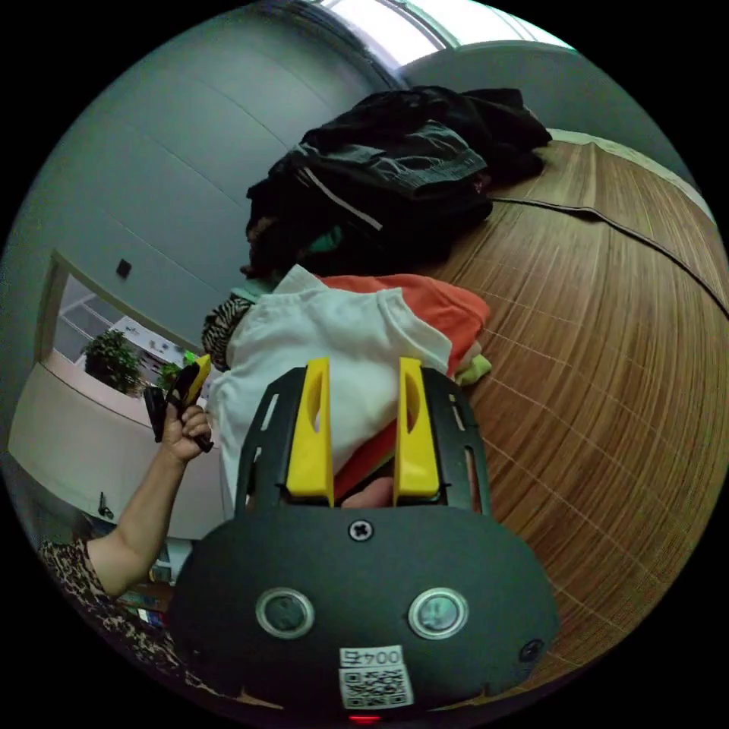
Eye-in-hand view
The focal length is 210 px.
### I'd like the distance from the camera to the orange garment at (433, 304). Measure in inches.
8 inches

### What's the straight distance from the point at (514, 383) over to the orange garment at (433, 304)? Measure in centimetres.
13 centimetres

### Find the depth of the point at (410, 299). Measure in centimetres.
24 centimetres

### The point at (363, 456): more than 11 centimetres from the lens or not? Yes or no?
yes

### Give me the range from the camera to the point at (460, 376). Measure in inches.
8 inches

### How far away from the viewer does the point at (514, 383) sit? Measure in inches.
8 inches

